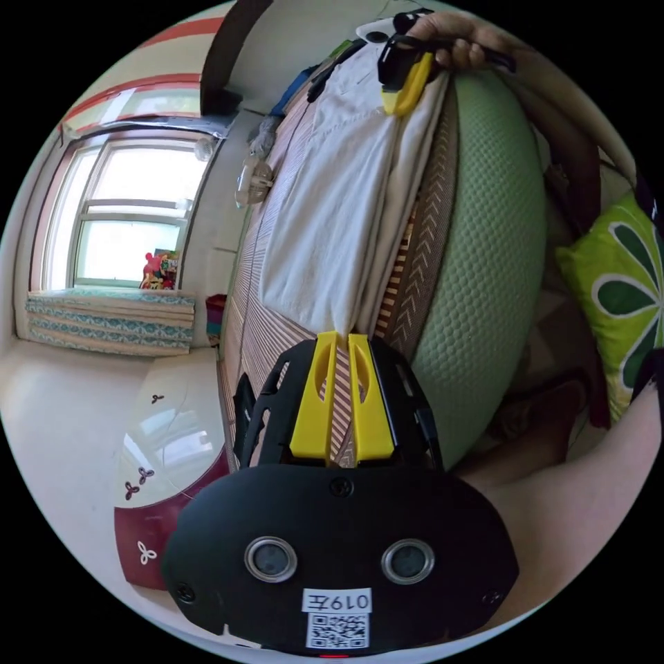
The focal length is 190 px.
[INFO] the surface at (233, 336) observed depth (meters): 1.28
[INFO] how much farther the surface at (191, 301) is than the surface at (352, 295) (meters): 1.59
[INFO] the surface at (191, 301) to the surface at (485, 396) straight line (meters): 2.46
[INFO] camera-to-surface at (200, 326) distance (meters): 2.06
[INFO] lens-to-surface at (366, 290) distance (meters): 0.22
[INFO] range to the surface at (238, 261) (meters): 1.57
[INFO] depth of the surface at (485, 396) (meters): 0.18
